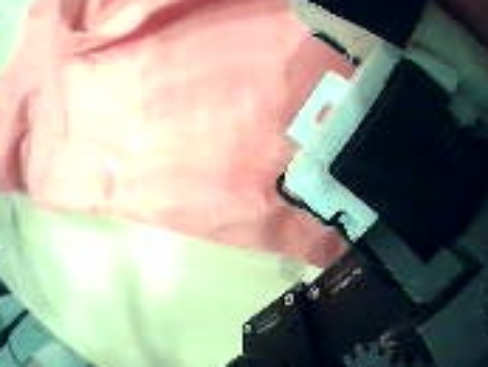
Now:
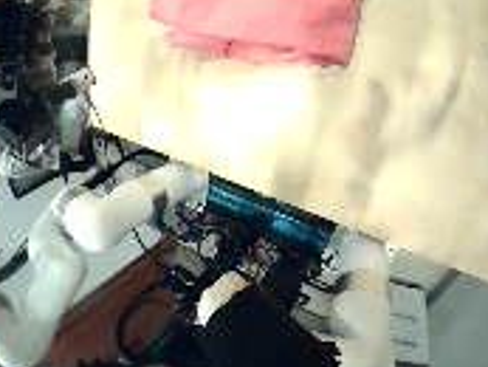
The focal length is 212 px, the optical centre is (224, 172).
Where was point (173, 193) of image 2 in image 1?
out of view
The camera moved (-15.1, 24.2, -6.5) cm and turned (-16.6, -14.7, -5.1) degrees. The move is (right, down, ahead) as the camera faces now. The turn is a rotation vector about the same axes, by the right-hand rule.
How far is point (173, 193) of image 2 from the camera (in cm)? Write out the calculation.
In image 1: out of view, so can't triangulate
Depth by eye ≈ 47.2 cm
